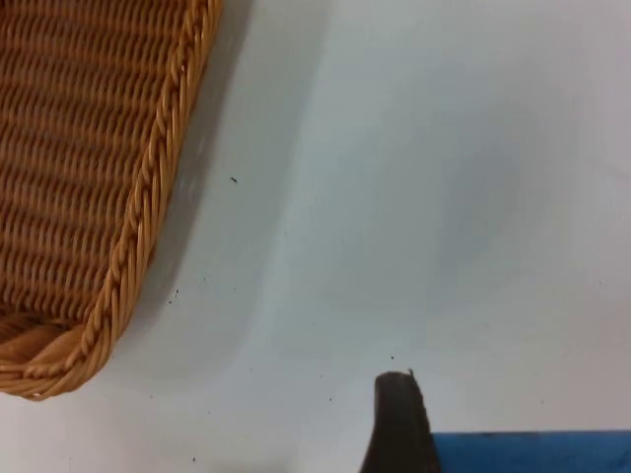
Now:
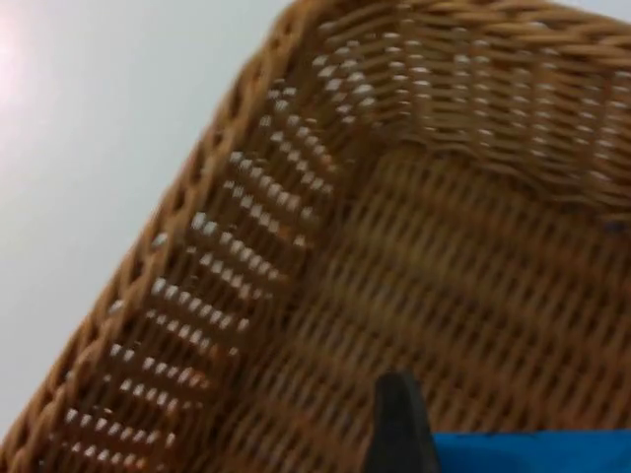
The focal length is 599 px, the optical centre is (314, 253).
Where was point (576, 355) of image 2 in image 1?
[143, 36]
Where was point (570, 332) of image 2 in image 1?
[139, 26]
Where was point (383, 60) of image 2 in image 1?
out of view
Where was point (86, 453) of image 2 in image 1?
out of view
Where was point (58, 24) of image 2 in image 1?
out of view
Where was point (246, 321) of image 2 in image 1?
out of view
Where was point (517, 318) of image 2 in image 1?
[113, 28]
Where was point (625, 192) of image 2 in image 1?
out of view
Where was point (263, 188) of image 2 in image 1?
out of view
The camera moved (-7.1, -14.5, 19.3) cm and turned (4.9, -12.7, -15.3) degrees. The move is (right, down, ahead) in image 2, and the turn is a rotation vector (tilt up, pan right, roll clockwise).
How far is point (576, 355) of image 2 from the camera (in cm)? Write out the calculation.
In image 1: (143, 36)
Lens distortion: small
With the camera's turn undone = (143, 36) rotated by (-4.9, 12.7, 15.3) degrees = (334, 79)
Parallax in y = 79 - 355 = -276 px
Pixels from centre = 79 - 253 = -174 px
Depth = (focal length · move down - pixels from centre · move ahead) / parallax = (599 · (-14.5) - (-174) · 19.3) / (-276) = (-8685.5 - (-3358.2)) / (-276) = -5327.3 / (-276) = 19.3 cm
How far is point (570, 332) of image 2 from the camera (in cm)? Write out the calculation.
In image 1: (139, 26)
Lens distortion: small
With the camera's turn undone = (139, 26) rotated by (-4.9, 12.7, 15.3) degrees = (333, 69)
Parallax in y = 69 - 332 = -263 px
Pixels from centre = 69 - 253 = -184 px
Depth = (focal length · move down - pixels from centre · move ahead) / parallax = (599 · (-14.5) - (-184) · 19.3) / (-263) = (-8685.5 - (-3551.2)) / (-263) = -5134.3 / (-263) = 19.5 cm
